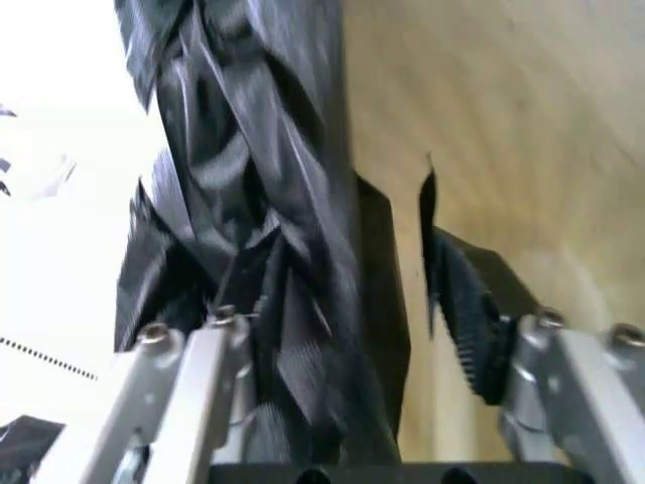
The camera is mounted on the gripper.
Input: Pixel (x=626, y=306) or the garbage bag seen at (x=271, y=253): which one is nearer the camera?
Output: Between pixel (x=626, y=306) and the garbage bag seen at (x=271, y=253), the one closer to the camera is the garbage bag seen at (x=271, y=253).
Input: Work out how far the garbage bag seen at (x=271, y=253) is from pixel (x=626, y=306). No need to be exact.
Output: The estimated distance from pixel (x=626, y=306) to the garbage bag seen at (x=271, y=253) is 0.50m.
